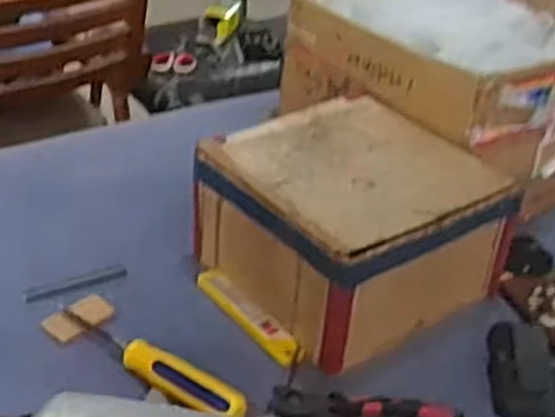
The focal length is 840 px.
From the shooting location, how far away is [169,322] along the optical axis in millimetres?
779

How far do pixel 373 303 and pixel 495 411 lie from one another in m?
0.13

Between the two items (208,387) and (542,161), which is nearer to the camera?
(208,387)

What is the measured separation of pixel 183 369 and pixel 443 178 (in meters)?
0.30

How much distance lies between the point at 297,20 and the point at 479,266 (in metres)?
0.37

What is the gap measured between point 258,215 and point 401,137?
0.19 metres

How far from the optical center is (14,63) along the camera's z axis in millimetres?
1597

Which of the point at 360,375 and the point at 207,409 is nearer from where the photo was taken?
the point at 207,409

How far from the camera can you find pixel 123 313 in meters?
0.79

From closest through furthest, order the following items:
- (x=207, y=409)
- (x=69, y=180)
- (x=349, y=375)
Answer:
(x=207, y=409), (x=349, y=375), (x=69, y=180)

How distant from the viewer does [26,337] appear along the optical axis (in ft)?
2.45

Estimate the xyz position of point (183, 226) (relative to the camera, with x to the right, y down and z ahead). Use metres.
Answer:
(-0.098, 0.019, 0.878)

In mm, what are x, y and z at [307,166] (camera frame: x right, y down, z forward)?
(28, -39, 802)

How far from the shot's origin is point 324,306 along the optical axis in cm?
70.3

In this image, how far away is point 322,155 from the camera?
82.1cm

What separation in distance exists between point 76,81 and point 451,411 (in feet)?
3.81

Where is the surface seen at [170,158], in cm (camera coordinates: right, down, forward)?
(-12.7, -6.0, 100.0)

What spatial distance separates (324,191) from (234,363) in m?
0.17

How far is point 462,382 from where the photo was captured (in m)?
0.77

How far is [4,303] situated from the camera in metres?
0.78

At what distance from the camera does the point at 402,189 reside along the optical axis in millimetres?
780

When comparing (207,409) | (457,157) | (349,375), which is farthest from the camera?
(457,157)

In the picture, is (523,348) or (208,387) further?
(523,348)
